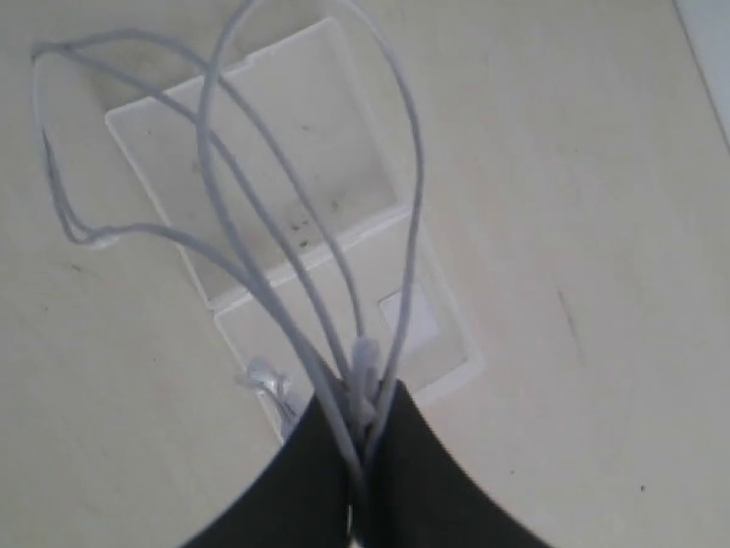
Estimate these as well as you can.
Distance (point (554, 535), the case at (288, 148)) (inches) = 10
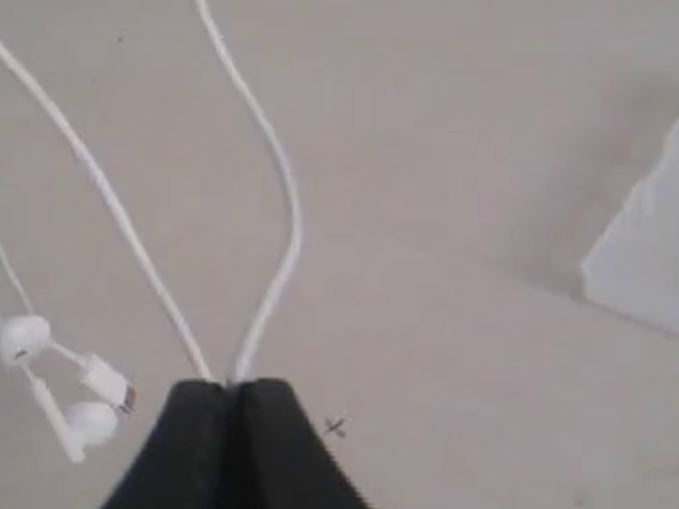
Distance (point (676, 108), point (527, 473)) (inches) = 7
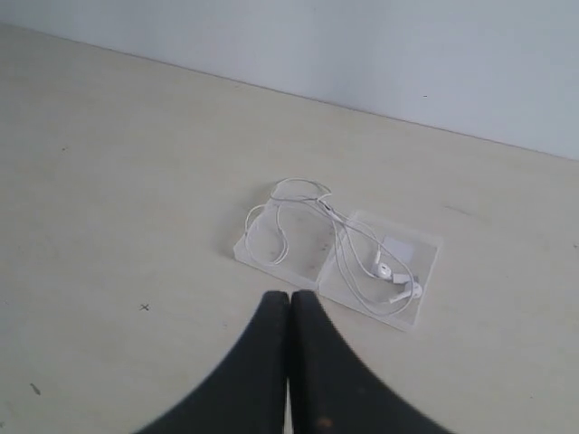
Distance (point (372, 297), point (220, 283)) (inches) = 6
